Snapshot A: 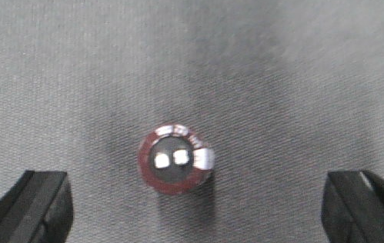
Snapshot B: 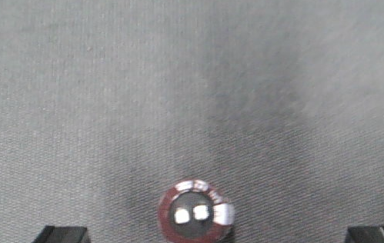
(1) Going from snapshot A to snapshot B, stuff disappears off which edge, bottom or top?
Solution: bottom
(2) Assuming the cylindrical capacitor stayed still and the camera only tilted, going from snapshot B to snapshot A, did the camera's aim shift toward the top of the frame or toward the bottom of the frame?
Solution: toward the bottom of the frame
